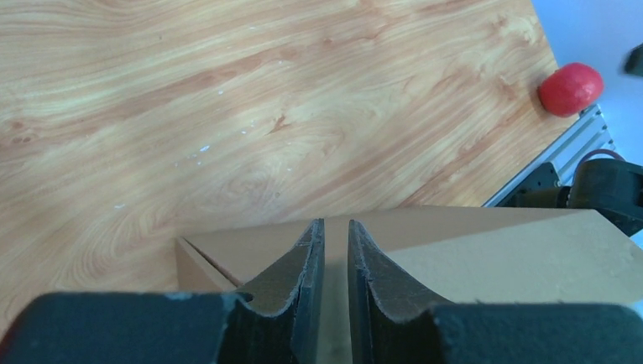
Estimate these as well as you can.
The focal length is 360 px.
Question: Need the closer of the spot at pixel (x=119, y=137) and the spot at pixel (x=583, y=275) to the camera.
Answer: the spot at pixel (x=583, y=275)

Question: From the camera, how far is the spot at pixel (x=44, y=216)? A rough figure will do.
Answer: 262 millimetres

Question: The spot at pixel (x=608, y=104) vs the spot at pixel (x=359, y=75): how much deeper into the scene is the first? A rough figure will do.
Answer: 215 millimetres

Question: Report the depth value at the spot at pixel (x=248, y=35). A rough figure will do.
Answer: 348 millimetres

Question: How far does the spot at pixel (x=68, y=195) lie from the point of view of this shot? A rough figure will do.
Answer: 270 millimetres

